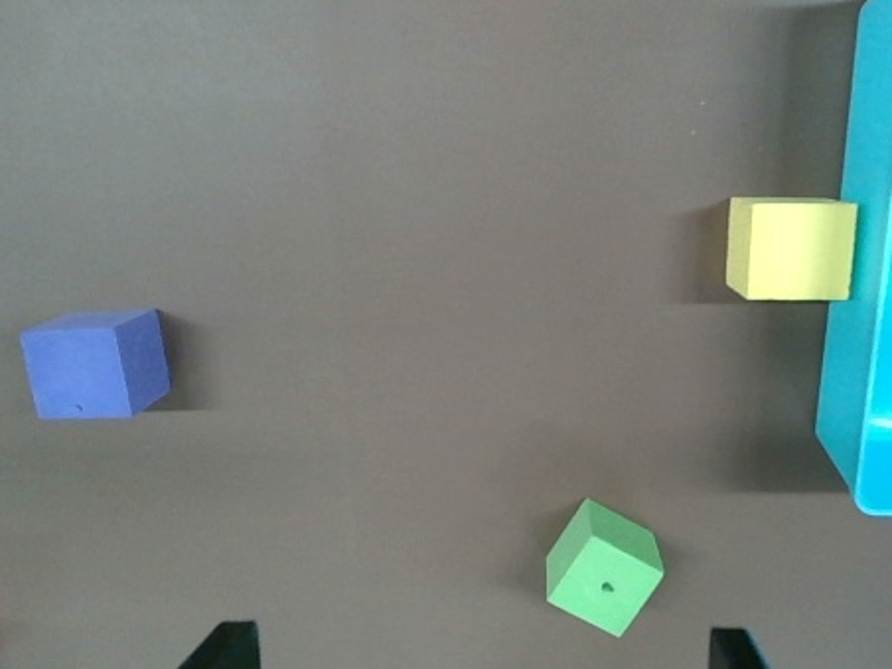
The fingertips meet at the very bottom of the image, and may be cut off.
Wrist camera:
Left or right: where is the block at pixel x=604, y=569 relative to the jaws?

right

Tool tip moves 10 centimeters along its heading. Still short of the block at pixel x=604, y=569 afterwards?

yes

